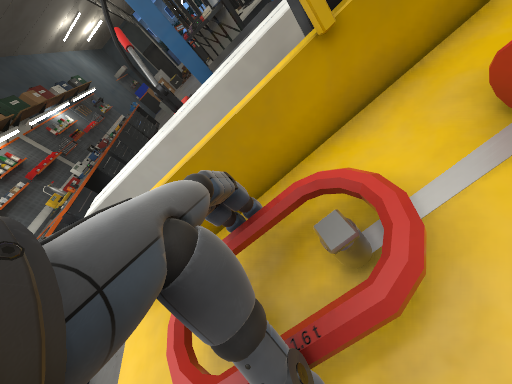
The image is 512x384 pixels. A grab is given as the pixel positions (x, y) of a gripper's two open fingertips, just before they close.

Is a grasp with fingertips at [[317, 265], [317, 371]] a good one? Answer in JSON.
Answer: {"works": false, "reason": "misses"}

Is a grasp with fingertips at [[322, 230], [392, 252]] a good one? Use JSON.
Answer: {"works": true}

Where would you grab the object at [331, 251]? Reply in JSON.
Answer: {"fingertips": [[323, 267], [378, 225]]}

